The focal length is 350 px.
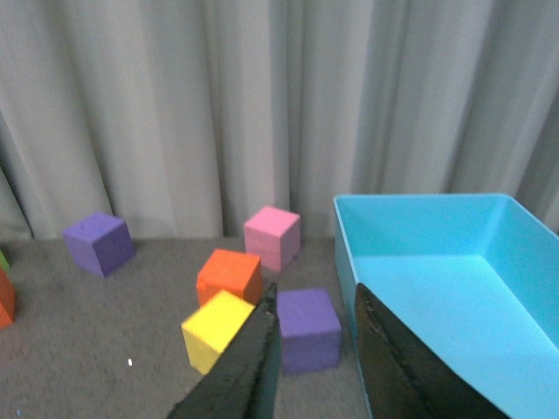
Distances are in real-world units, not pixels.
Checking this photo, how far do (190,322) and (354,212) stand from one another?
26.2 cm

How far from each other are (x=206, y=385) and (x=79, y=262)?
51.1 cm

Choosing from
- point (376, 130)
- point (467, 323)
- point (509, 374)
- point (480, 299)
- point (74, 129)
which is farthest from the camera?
point (376, 130)

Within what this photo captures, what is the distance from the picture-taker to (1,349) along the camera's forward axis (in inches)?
15.03

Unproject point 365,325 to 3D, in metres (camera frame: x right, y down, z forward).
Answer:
(0.022, 0.029, 0.087)

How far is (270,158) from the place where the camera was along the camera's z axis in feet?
1.64

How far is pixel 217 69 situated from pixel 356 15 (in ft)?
0.62

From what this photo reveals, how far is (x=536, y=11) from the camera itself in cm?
44.9

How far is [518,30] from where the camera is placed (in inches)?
18.39

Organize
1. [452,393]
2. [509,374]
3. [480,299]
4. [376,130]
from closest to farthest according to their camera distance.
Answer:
[452,393], [509,374], [480,299], [376,130]

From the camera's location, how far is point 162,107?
0.46 meters

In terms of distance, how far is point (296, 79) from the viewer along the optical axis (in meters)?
0.49

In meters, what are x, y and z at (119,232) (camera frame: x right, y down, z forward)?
(-0.224, 0.033, 0.489)

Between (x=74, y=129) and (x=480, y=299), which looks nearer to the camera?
(x=480, y=299)

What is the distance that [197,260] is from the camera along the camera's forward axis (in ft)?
1.69

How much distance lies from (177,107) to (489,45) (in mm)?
424

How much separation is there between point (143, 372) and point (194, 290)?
4.90 inches

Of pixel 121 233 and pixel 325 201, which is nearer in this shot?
pixel 121 233

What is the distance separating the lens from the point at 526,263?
0.42 m

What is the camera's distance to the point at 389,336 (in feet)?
0.25

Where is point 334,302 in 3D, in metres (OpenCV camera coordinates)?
(0.068, 0.117, 0.439)

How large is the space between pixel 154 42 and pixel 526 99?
19.65 inches
